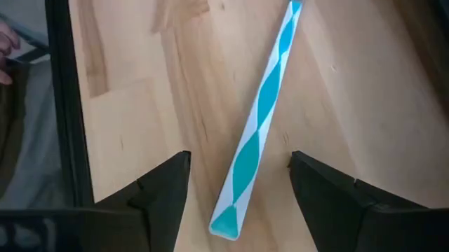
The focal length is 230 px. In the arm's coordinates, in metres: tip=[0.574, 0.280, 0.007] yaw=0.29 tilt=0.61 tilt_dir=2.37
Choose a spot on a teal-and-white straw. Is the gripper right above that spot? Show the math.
Teal-and-white straw: at (261, 115)
Spot straight below the gripper: (245, 163)
Offset right in the image ≈ 0.008 m
Offset up in the image ≈ 0.023 m
Image right, in the arm's axes = (cos(yaw), sin(yaw)) = (cos(0.29), sin(0.29)) = (0.958, 0.286)
Image up, in the arm's axes = (-sin(yaw), cos(yaw)) = (-0.286, 0.958)
Move = offset right × image right + offset up × image up = 0.008 × (0.958, 0.286) + 0.023 × (-0.286, 0.958) = (0.001, 0.024) m
Target = tip + move = (0.574, 0.280) + (0.001, 0.024) = (0.575, 0.304) m
Distance to move = √(0.001² + 0.024²) = 0.024 m
Lined up (within 0.02 m)? 0.024 ≥ 0.02, so no
